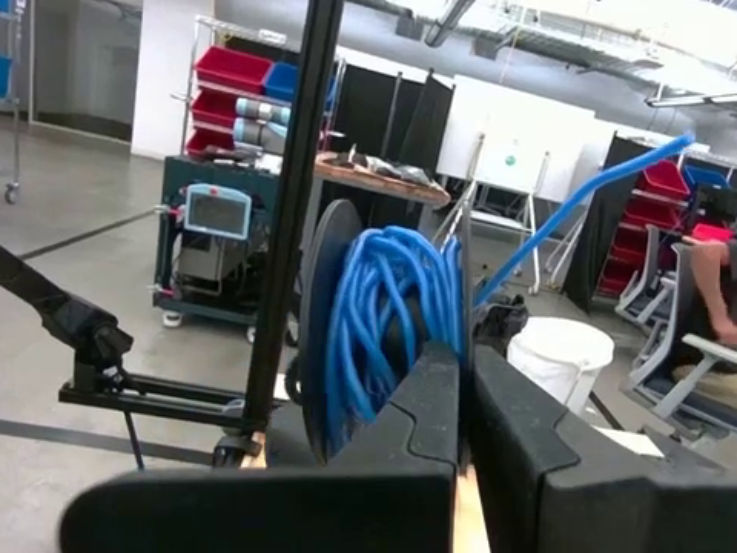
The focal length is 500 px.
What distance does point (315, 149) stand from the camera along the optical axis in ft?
2.170

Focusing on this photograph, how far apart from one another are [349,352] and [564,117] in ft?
16.694

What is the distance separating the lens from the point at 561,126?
4.605 metres

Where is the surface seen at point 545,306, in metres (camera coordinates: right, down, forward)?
(1.579, 0.267, 4.285)

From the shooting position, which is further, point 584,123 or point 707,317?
point 584,123

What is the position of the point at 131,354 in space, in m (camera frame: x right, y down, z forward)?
(-1.057, 0.348, 2.323)

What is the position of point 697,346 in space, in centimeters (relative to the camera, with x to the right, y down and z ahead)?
(125.4, 26.7, 177.0)

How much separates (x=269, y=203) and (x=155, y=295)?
0.772m

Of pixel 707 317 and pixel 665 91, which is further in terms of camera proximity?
pixel 665 91

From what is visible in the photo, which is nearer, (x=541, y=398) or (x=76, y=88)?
(x=541, y=398)

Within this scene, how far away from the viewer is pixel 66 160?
550.0 cm

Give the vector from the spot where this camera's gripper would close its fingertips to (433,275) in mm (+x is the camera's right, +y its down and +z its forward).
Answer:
(-6, -19, 6)

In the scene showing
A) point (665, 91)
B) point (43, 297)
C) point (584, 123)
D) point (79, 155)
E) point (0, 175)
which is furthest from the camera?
point (79, 155)

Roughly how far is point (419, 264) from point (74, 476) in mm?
1867

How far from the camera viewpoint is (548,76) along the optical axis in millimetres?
5161

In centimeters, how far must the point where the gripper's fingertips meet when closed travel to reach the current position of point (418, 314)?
1.5

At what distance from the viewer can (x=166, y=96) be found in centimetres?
557.2

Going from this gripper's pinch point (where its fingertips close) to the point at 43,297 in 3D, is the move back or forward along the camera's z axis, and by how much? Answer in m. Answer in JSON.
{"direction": "forward", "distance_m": 0.584}

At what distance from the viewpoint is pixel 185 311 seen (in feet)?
8.736

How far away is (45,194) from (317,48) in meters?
4.609

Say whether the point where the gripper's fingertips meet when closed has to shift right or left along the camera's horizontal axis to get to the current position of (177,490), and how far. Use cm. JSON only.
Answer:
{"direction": "left", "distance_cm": 3.4}

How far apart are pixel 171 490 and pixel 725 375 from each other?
2.280 m

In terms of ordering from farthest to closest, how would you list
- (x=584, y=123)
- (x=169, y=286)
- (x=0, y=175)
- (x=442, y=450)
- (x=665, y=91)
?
(x=665, y=91) > (x=584, y=123) > (x=0, y=175) > (x=169, y=286) > (x=442, y=450)

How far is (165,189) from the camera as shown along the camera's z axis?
2.433 m

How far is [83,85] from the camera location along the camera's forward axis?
5.796 meters

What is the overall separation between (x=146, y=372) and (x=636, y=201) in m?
3.994

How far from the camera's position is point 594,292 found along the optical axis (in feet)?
14.286
